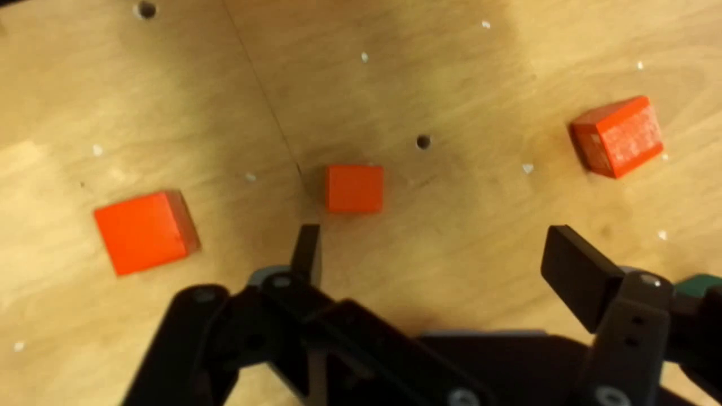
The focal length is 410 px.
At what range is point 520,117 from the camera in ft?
0.901

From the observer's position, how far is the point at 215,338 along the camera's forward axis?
92 millimetres

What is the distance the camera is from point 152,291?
24.0cm

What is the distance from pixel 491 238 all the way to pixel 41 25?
287 millimetres

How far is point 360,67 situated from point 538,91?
4.77 inches

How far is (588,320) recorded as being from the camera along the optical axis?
0.434 feet

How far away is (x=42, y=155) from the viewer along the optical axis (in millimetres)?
223

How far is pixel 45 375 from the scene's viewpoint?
0.234 metres

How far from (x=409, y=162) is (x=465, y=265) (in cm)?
7.9

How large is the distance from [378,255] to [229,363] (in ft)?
0.530

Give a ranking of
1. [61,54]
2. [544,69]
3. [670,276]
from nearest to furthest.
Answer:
[61,54]
[544,69]
[670,276]

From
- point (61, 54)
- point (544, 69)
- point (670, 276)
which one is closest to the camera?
point (61, 54)

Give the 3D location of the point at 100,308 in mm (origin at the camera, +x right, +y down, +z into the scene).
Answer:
(-149, 59, 236)

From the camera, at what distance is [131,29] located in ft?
0.742

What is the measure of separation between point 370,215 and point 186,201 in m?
0.109

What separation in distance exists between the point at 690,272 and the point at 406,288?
223 millimetres

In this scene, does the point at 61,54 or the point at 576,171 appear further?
the point at 576,171

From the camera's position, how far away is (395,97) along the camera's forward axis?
0.844 feet

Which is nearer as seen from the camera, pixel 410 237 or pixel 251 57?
pixel 251 57

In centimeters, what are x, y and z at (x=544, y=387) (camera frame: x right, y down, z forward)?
(3.6, 3.6, 8.1)

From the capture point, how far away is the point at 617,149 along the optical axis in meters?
0.254

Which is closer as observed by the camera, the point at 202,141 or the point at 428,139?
the point at 202,141

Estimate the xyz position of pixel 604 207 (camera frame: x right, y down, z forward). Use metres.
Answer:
(0.171, 0.001, 0.293)
